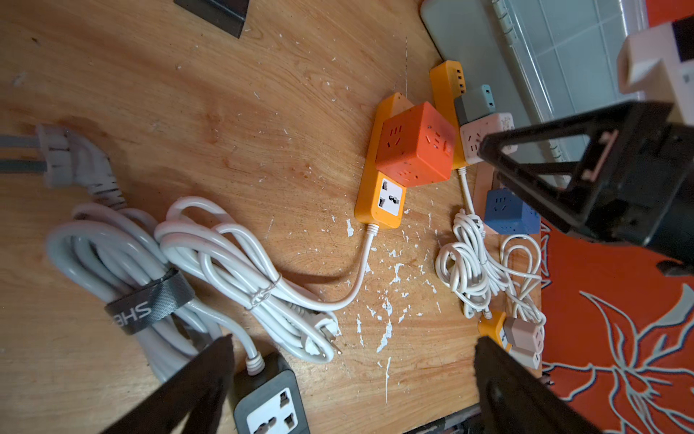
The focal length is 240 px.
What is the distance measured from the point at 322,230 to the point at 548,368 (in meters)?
0.73

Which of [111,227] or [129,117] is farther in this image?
[129,117]

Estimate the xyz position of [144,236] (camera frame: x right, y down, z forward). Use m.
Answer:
(-0.125, 0.015, 0.147)

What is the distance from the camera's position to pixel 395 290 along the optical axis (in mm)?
316

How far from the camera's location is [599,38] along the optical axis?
0.989ft

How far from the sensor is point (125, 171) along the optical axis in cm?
17.1

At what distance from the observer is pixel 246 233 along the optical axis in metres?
0.18

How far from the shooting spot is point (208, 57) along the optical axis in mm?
206

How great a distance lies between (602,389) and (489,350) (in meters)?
0.76

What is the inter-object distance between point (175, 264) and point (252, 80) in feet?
0.53

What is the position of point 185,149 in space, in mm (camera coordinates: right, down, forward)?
(-131, -45, 192)

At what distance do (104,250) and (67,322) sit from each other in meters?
0.06

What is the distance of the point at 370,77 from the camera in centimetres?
31.4

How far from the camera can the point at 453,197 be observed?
1.344 ft

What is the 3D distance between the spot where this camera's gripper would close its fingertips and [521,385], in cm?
5.5

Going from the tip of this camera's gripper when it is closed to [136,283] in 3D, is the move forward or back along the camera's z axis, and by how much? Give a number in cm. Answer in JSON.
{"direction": "forward", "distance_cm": 5.4}

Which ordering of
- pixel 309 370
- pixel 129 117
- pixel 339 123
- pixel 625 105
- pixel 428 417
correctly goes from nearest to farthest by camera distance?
pixel 625 105, pixel 129 117, pixel 309 370, pixel 339 123, pixel 428 417

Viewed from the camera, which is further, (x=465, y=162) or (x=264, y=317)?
(x=465, y=162)

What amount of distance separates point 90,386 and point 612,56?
1.960 feet

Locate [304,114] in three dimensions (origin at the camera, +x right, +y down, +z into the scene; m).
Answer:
(-0.049, -0.094, 0.256)

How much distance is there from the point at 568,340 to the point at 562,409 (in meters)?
0.77

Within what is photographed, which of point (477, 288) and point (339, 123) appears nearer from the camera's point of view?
point (339, 123)

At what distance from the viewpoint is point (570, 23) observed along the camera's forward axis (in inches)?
11.89

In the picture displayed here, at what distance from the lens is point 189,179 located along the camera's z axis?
0.633 ft

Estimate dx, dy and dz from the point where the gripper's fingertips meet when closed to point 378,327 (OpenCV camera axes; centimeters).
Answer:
(3.4, 8.3, 20.0)

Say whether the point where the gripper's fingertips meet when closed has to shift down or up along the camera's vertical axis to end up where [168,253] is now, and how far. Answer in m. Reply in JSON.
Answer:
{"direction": "up", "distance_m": 0.024}

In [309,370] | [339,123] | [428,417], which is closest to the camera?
[309,370]
